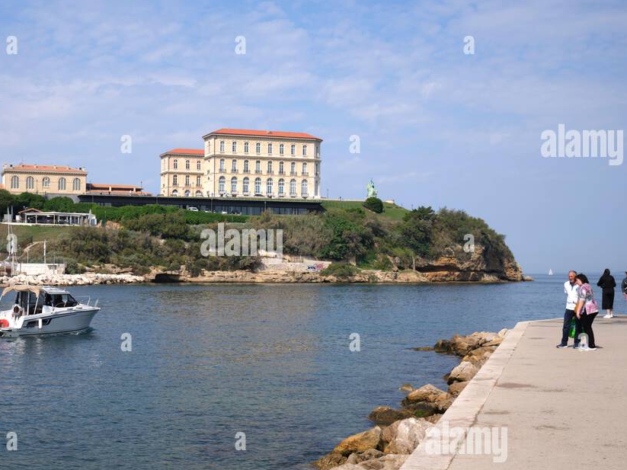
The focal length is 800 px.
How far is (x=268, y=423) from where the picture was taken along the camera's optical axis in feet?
59.0

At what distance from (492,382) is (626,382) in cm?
220

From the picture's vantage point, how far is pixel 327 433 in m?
17.0

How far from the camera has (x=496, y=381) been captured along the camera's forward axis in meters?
14.5

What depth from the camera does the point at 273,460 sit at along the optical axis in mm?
14513

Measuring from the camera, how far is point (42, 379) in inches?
984

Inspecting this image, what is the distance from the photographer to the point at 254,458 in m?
14.6

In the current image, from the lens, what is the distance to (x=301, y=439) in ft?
53.8

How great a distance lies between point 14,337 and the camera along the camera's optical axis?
1487 inches

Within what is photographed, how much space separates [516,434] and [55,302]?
3404 centimetres

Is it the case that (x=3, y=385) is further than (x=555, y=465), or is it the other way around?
(x=3, y=385)

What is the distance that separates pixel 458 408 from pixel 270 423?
24.3ft

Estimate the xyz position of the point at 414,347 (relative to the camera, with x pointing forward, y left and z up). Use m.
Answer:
(35.28, -4.35, -4.91)

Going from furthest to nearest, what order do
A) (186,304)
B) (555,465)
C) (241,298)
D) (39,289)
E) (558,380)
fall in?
(241,298), (186,304), (39,289), (558,380), (555,465)

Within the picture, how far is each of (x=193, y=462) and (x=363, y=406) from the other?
278 inches

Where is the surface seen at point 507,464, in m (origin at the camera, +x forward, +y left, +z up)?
(8.34, -1.98, -2.35)

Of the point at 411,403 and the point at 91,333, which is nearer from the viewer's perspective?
the point at 411,403

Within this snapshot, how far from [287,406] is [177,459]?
611cm

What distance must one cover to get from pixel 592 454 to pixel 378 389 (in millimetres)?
14598

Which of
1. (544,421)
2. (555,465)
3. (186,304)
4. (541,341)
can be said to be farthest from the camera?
(186,304)

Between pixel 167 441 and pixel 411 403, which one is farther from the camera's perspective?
pixel 411 403

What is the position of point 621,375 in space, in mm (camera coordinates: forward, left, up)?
(15107, -5590, -2570)

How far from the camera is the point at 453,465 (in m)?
8.37
